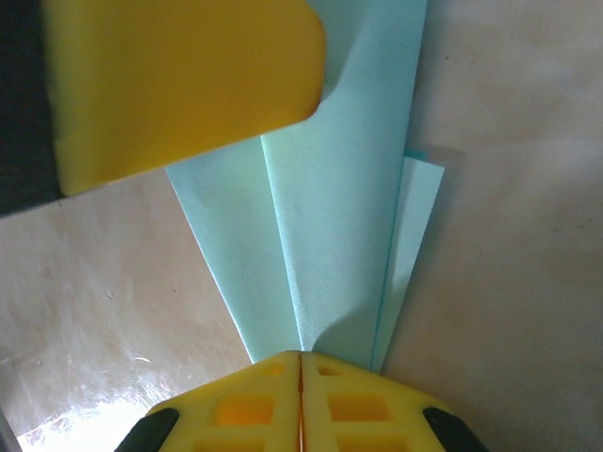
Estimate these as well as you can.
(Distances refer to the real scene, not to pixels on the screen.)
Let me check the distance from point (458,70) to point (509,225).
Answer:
0.029 m
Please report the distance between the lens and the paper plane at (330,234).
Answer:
0.082 m
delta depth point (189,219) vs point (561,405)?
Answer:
0.051 m
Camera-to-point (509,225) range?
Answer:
0.065 m
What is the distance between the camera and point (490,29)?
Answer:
0.063 m
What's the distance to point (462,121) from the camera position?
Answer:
0.067 m
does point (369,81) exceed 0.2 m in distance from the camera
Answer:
no
